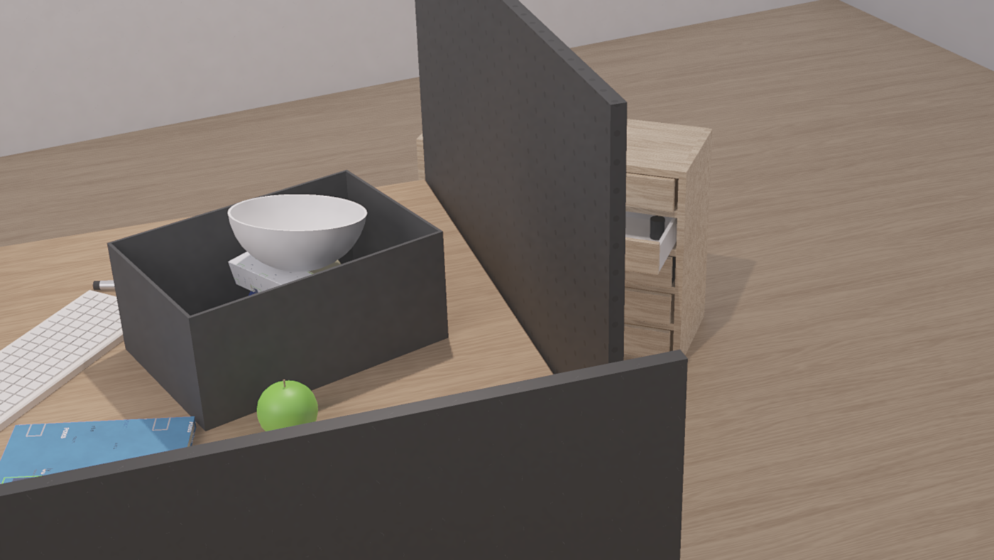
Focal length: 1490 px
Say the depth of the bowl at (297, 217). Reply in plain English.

The bowl at (297, 217) lies at roughly 2.13m from the camera.

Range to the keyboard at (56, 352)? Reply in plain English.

From the lens, the keyboard at (56, 352) is about 2.08m away.

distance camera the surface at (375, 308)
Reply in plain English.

From the lens, the surface at (375, 308) is about 2.02m away.

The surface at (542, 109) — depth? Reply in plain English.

The scene depth at the surface at (542, 109) is 1.88m.

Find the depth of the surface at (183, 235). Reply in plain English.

The surface at (183, 235) lies at roughly 2.10m from the camera.

